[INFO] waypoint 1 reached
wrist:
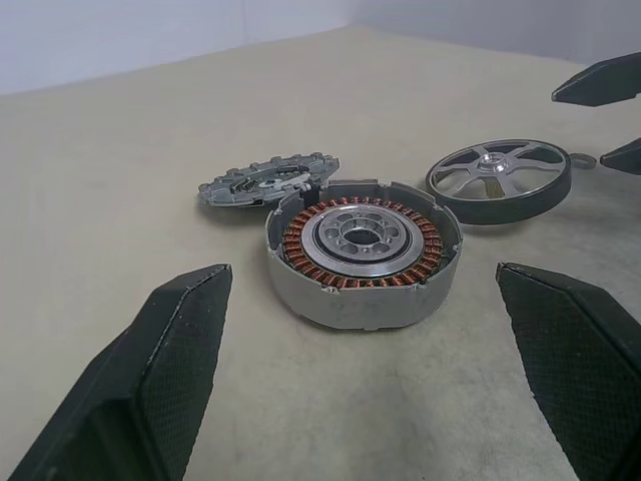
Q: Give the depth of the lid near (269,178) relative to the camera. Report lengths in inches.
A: 10 inches
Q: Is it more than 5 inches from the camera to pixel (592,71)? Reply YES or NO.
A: YES
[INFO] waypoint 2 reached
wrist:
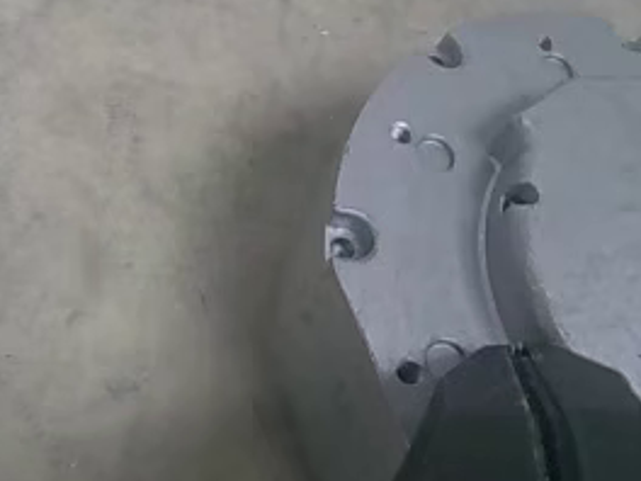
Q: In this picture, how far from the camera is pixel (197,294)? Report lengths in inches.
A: 4 inches
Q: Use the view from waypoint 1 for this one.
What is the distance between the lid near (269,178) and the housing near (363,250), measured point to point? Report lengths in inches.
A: 4 inches
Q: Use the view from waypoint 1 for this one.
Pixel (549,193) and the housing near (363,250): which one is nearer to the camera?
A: the housing near (363,250)
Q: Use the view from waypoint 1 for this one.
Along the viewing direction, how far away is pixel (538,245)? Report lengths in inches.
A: 8 inches
